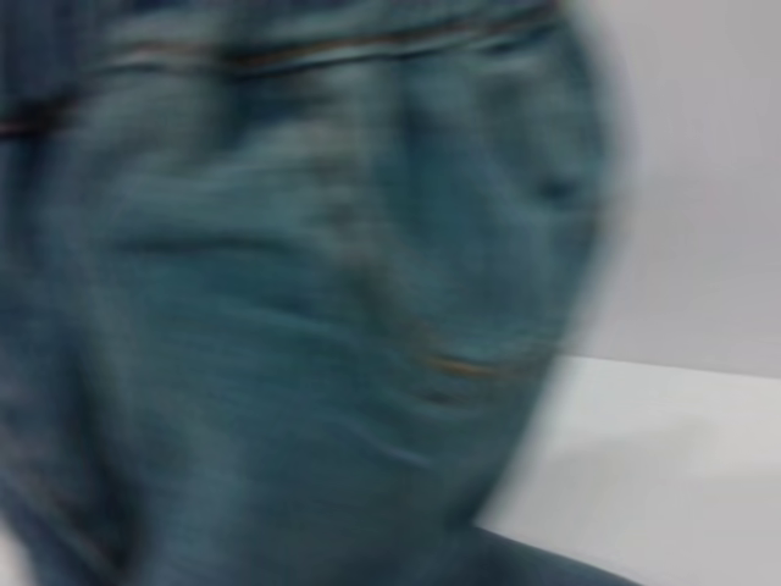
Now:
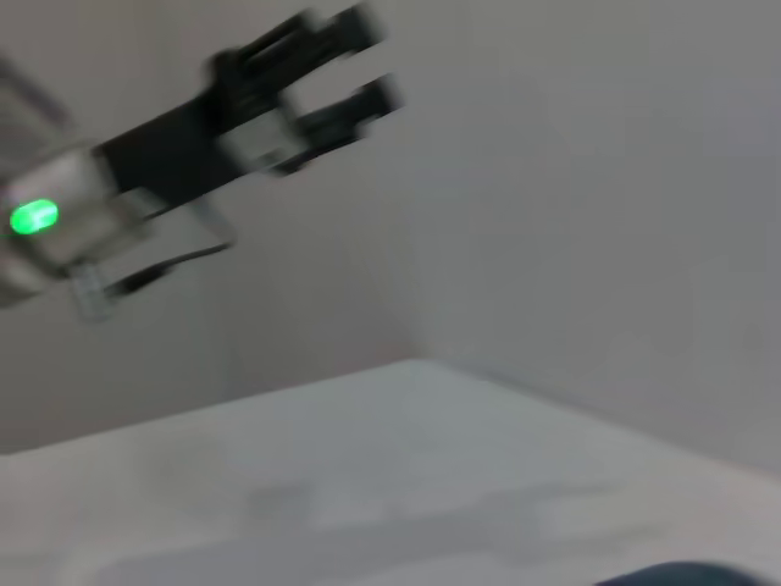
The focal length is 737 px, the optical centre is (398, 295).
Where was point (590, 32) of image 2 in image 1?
out of view
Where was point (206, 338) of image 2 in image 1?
out of view
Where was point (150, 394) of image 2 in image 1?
out of view
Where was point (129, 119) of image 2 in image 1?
out of view
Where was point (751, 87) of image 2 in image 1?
out of view
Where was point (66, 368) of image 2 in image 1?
out of view
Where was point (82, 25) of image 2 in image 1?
out of view
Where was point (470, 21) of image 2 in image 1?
out of view
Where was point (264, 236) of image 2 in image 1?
out of view
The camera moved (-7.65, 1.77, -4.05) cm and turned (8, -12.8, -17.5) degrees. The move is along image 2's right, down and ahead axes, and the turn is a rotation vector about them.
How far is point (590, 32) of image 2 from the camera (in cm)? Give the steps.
Same point in image 1: out of view, so can't triangulate
Depth by eye ≈ 52.0 cm
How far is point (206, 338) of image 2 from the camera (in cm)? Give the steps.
Same point in image 1: out of view, so can't triangulate
Depth by eye ≈ 120.9 cm
